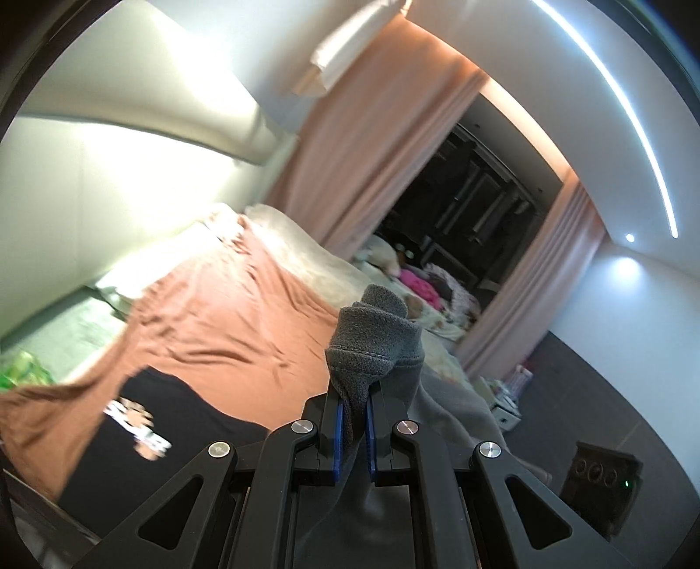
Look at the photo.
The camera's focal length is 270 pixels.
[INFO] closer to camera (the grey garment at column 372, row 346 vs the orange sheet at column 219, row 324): grey garment
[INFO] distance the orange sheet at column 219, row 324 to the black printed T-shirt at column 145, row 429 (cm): 35.6
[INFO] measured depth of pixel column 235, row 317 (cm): 67.0
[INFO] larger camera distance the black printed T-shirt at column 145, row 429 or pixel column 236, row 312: pixel column 236, row 312
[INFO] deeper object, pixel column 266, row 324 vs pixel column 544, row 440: pixel column 544, row 440
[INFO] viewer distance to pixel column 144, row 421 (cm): 30.3
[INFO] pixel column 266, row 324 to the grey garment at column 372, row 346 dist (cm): 78.2
